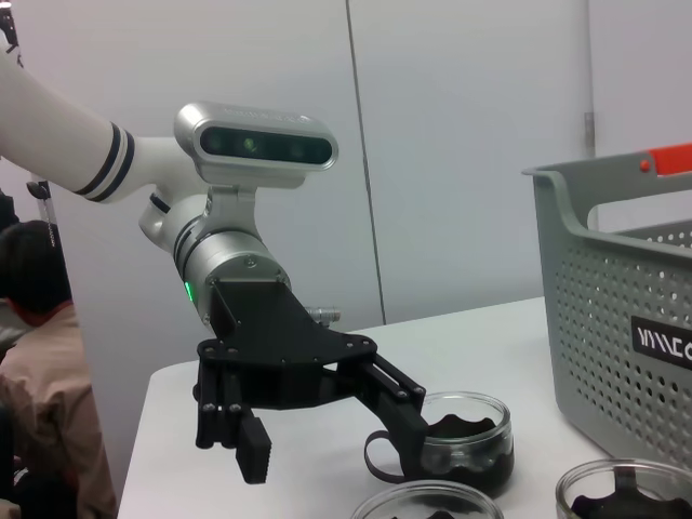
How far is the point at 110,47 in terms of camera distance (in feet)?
2.771

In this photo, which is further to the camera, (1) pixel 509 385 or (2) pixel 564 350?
(1) pixel 509 385

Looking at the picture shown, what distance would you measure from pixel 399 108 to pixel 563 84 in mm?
218

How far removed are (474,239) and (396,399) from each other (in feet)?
1.980

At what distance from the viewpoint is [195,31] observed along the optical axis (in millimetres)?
845

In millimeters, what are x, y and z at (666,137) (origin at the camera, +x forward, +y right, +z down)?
(758, 359, -142)

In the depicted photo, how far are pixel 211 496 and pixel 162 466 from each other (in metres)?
0.076

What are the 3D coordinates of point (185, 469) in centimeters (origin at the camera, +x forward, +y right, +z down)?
(52.7, -13.4, 16.7)

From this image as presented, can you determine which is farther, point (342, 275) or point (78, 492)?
point (78, 492)

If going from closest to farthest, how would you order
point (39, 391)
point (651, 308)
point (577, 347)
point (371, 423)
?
point (651, 308) < point (577, 347) < point (371, 423) < point (39, 391)

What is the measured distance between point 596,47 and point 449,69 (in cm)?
18.5

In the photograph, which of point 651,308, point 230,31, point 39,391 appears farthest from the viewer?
point 39,391

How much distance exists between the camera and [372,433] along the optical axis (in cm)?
51.4

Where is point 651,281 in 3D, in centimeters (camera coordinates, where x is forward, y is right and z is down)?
(37.2, 16.8, 1.1)

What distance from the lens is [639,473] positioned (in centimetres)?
36.9

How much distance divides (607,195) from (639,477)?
0.250 metres

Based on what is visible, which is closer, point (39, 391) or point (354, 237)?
point (354, 237)

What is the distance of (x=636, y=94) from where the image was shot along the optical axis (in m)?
0.792

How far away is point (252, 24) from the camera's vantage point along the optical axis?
846 millimetres

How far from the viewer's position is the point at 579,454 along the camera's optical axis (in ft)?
1.534

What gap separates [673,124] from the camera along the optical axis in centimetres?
74.5

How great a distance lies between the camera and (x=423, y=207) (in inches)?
35.49

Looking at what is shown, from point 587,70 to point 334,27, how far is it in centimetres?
33.5
